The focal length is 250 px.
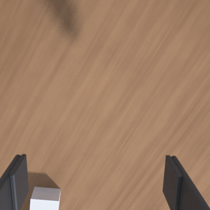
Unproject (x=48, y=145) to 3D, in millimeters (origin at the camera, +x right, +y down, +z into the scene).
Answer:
(-45, 33, 196)

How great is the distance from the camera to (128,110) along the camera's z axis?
19.3 cm

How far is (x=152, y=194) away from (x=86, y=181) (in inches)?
2.34

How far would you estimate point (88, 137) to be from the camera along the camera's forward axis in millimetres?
197

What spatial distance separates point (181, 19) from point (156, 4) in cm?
2.1

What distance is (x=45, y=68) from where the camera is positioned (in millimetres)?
179

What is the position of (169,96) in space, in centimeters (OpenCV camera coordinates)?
(5.0, -0.6, 19.3)

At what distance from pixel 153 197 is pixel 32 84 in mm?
141

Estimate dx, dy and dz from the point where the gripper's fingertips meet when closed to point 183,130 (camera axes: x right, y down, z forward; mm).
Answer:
(68, -14, 75)

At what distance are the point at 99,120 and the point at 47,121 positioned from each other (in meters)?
0.041

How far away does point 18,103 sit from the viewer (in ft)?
0.605

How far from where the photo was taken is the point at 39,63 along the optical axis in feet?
0.582

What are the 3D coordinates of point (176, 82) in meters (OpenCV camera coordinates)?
(0.055, -0.017, 0.190)

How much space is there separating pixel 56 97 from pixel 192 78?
0.105 metres

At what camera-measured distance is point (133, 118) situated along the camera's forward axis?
0.640 ft

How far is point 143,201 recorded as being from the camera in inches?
8.56

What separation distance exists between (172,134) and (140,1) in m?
0.106

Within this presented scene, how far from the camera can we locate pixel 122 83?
0.187 metres

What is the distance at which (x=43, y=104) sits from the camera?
0.186 meters
